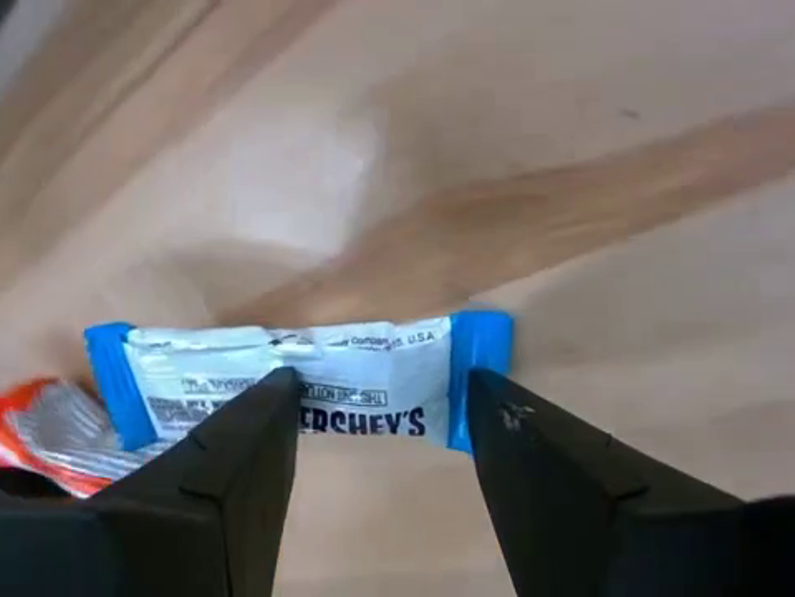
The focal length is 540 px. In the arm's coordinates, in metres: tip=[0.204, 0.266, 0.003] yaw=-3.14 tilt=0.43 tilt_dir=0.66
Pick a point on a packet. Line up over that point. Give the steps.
Packet: at (381, 370)
Going straight down, the gripper lands at: (389, 396)
Gap right in the image ≈ -0.002 m
Gap up in the image ≈ 0.009 m
Image right, in the arm's axes = (cos(yaw), sin(yaw)) = (cos(-3.14), sin(-3.14)) = (-1.000, -0.002)
Image up, in the arm's axes = (-sin(yaw), cos(yaw)) = (0.002, -1.000)
Move = gap right × image right + gap up × image up = -0.002 × (-1.000, -0.002) + 0.009 × (0.002, -1.000) = (0.002, -0.009) m
Goal = tip + move = (0.204, 0.266) + (0.002, -0.009) = (0.206, 0.257) m
Length of the move = √(0.002² + (-0.009)²) = 0.009 m
Already lined up (within 0.02 m)? 0.009 < 0.02, so yes
